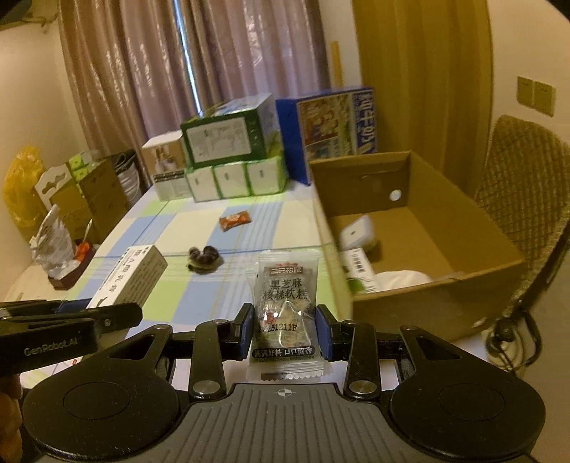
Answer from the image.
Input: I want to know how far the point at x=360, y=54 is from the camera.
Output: Somewhere near 61.0 centimeters.
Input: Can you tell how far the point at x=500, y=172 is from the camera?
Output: Estimated at 61.6 centimeters.
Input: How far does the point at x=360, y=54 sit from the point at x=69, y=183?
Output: I get 157.8 centimeters.
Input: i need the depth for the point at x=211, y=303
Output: Approximately 41.5 centimeters.
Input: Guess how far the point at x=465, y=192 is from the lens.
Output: Its depth is about 86.5 centimeters.
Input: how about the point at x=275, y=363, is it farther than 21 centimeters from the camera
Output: Nope
